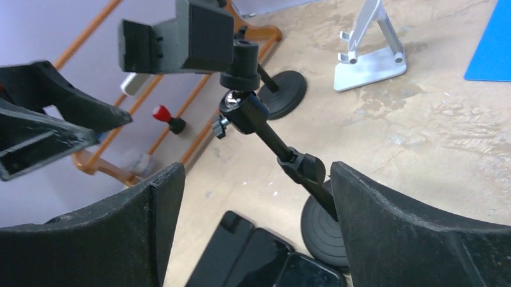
With the thin dark phone at 235,228 as reference, answer right or left: where is the phone stand at 363,70 in the image?
right
After the gripper moves 7 inches in its pointing direction, are the fingertips short of the point level with the thin dark phone at 235,228?
no
Relative to the photo, should the thin dark phone at 235,228 be pushed down or up so it arrives at the phone stand at 363,70?
up
